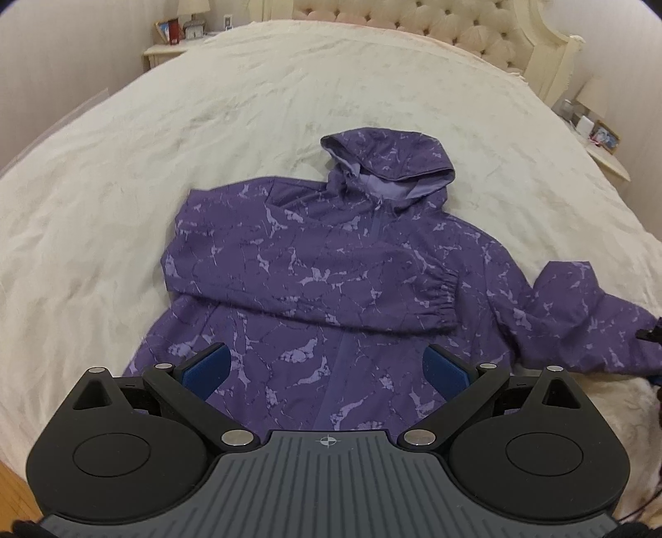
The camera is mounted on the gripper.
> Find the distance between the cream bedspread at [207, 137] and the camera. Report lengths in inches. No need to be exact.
Maybe 19 in.
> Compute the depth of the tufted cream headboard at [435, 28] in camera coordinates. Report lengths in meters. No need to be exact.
Close to 1.07 m.
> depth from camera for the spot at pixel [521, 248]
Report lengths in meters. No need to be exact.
Its depth is about 0.40 m.
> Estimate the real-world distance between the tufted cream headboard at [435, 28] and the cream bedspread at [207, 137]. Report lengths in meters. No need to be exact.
Just about 1.36 m.
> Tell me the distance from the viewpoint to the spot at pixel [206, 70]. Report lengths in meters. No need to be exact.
About 0.68 m.
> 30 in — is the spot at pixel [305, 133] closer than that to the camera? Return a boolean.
true
